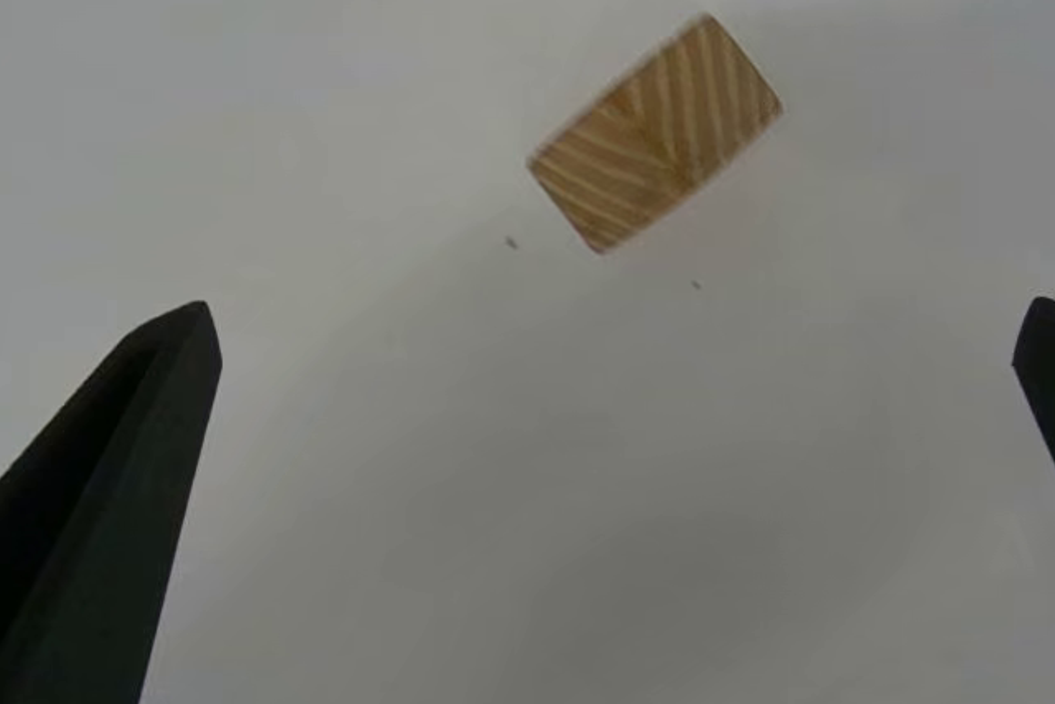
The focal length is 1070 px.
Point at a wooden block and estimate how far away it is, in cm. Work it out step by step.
Pixel: (689, 107)
Edges: (563, 211), (749, 61)
Size in the image = sqrt((749 - 563)^2 + (211 - 61)^2) = 239 px
Physical size ≈ 4.8 cm
Depth = focal length * physical size / size in the image = 1070 * 4.8 / 239 = 21.5 cm
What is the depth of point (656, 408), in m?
0.233
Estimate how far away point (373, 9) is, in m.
0.217
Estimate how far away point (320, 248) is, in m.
0.230
